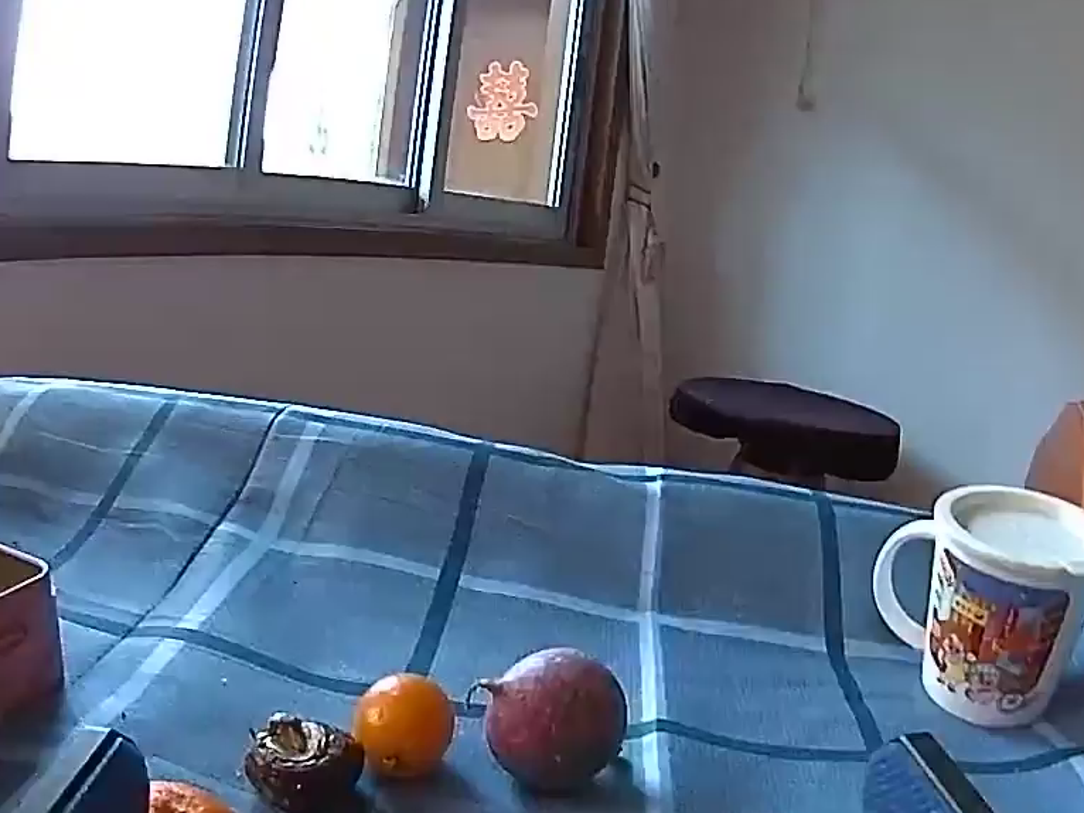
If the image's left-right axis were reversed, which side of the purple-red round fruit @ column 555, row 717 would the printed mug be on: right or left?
left
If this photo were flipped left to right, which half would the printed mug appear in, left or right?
left
